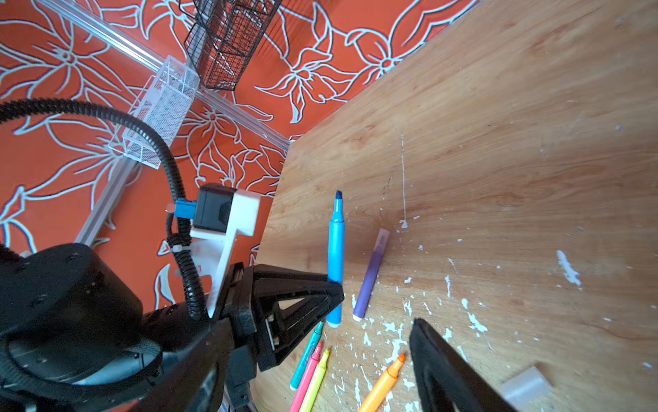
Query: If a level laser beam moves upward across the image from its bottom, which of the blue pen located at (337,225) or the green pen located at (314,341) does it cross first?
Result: the green pen
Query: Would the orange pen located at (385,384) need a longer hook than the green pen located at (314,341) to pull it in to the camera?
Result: no
